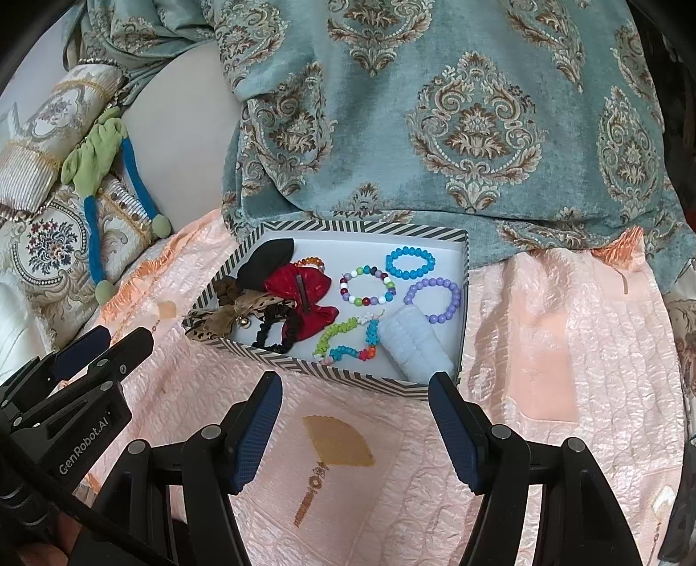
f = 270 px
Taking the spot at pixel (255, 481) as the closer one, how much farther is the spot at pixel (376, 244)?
about 0.213 meters
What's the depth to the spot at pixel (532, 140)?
about 0.300 meters
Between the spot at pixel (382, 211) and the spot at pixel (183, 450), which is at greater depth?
the spot at pixel (382, 211)
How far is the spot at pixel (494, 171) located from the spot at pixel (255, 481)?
about 0.485 meters
